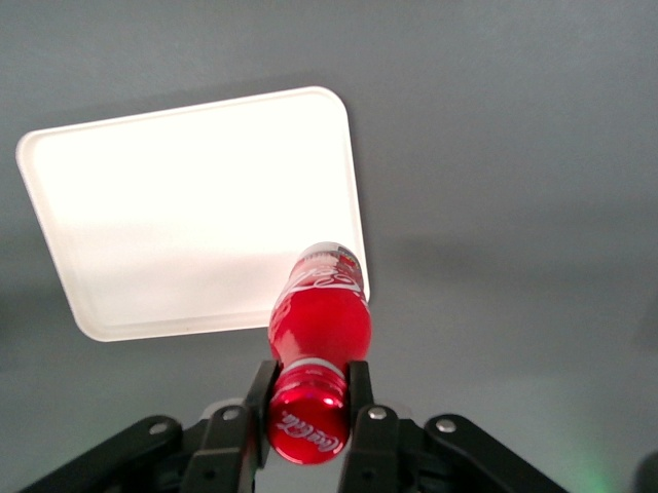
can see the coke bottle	1.
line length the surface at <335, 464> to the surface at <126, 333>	13.4 inches.
